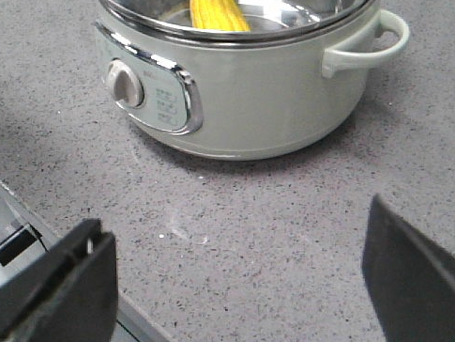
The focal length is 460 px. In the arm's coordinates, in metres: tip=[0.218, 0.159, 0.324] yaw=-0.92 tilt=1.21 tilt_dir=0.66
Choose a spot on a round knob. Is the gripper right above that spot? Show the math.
Round knob: at (123, 85)
Spot straight below the gripper: below the picture
Offset right in the picture ≈ -0.088 m
Offset up in the picture ≈ 0.221 m
Picture right, in the arm's axes = (cos(yaw), sin(yaw)) = (cos(-0.92), sin(-0.92)) = (0.606, -0.796)
Picture up, in the arm's axes = (-sin(yaw), cos(yaw)) = (0.796, 0.606)
Move = offset right × picture right + offset up × picture up = -0.088 × (0.606, -0.796) + 0.221 × (0.796, 0.606) = (0.123, 0.204) m
Target = tip + move = (0.218, 0.159) + (0.123, 0.204) = (0.341, 0.363) m
Distance to move = √(0.123² + 0.204²) = 0.238 m
Lined up (within 0.02 m)? 0.238 ≥ 0.02, so no
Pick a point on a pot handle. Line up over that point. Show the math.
Pot handle: at (336, 59)
Spot straight below the gripper: below the picture
Offset right in the picture ≈ 0.069 m
Offset up in the picture ≈ 0.203 m
Picture right, in the arm's axes = (cos(yaw), sin(yaw)) = (cos(-0.92), sin(-0.92)) = (0.606, -0.796)
Picture up, in the arm's axes = (-sin(yaw), cos(yaw)) = (0.796, 0.606)
Move = offset right × picture right + offset up × picture up = 0.069 × (0.606, -0.796) + 0.203 × (0.796, 0.606) = (0.203, 0.068) m
Target = tip + move = (0.218, 0.159) + (0.203, 0.068) = (0.421, 0.227) m
Distance to move = √(0.203² + 0.068²) = 0.214 m
Already lined up (within 0.02 m)? 0.214 ≥ 0.02, so no
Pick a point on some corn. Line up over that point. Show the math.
Corn: at (215, 9)
Spot straight below the gripper: below the picture
Offset right in the picture ≈ -0.018 m
Offset up in the picture ≈ 0.309 m
Picture right, in the arm's axes = (cos(yaw), sin(yaw)) = (cos(-0.92), sin(-0.92)) = (0.606, -0.796)
Picture up, in the arm's axes = (-sin(yaw), cos(yaw)) = (0.796, 0.606)
Move = offset right × picture right + offset up × picture up = -0.018 × (0.606, -0.796) + 0.309 × (0.796, 0.606) = (0.235, 0.202) m
Target = tip + move = (0.218, 0.159) + (0.235, 0.202) = (0.453, 0.361) m
Distance to move = √(0.235² + 0.202²) = 0.310 m
Already lined up (within 0.02 m)? 0.310 ≥ 0.02, so no
